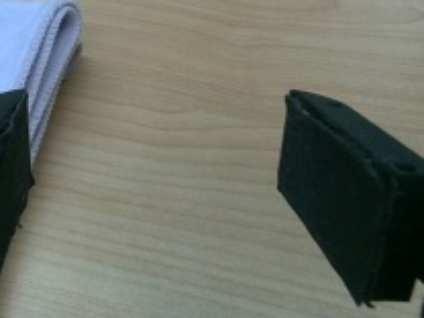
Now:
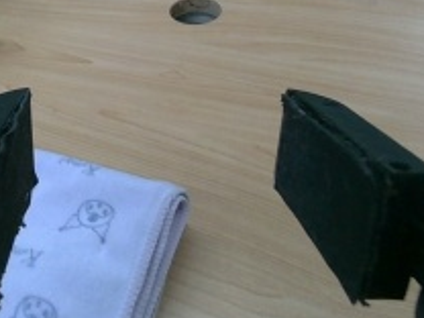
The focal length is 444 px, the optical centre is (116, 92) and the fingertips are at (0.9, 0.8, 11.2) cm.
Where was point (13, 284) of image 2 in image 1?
out of view
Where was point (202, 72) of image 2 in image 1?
out of view
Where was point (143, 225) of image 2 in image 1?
[24, 38]
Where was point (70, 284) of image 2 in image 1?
out of view
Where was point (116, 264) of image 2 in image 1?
out of view
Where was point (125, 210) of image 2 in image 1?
[5, 31]
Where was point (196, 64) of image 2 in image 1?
out of view
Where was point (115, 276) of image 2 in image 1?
out of view
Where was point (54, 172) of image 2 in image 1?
out of view
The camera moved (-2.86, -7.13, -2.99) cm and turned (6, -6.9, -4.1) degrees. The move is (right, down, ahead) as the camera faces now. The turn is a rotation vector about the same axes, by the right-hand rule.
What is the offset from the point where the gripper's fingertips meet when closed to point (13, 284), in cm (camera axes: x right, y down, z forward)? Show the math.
Same point in image 1: out of view, so can't triangulate
Estimated depth: about 21.3 cm
Right of the camera = (x - centre x) * depth / focal length = (13 - 116) * 21.3 / 444 = -4.9 cm
Down from the camera = (y - centre y) * depth / focal length = (284 - 92) * 21.3 / 444 = 9.2 cm
Offset = (right, down, depth) - fingertips = (-4.9, 9.2, 21.3) - (0.9, 0.8, 11.2) = (-5.8, 8.4, 10.1) cm
Between the fingers? no
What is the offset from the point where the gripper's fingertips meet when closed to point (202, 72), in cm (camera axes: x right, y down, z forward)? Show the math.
Same point in image 1: out of view, so can't triangulate
Estimated depth: about 35.9 cm
Right of the camera = (x - centre x) * depth / focal length = (202 - 116) * 35.9 / 444 = 7.0 cm
Down from the camera = (y - centre y) * depth / focal length = (72 - 92) * 35.9 / 444 = -1.6 cm
Offset = (right, down, depth) - fingertips = (7.0, -1.6, 35.9) - (0.9, 0.8, 11.2) = (6.1, -2.4, 24.7) cm
Between the fingers? no
